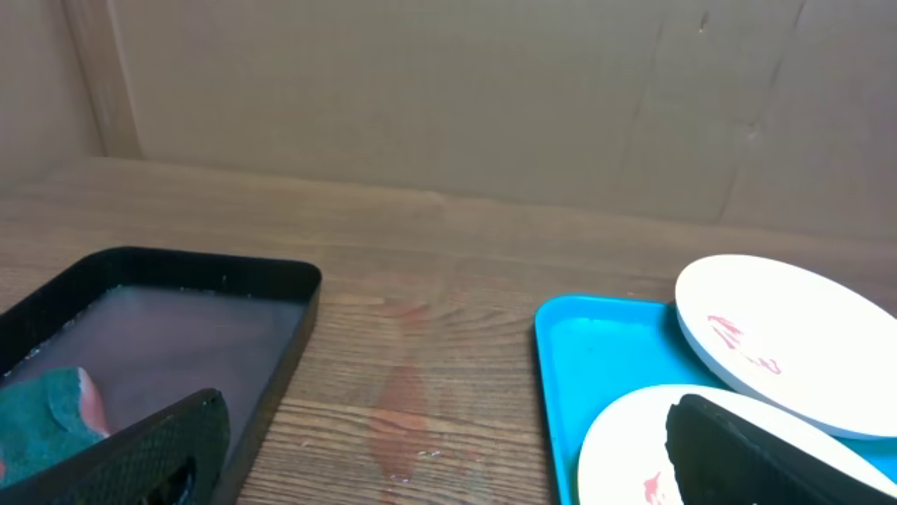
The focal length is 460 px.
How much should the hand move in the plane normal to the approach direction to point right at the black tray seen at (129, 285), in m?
0.268 meters left, then 0.118 meters down.
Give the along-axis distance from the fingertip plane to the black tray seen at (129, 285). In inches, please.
Approximately 10.1 inches.
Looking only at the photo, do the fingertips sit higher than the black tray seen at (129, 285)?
No.
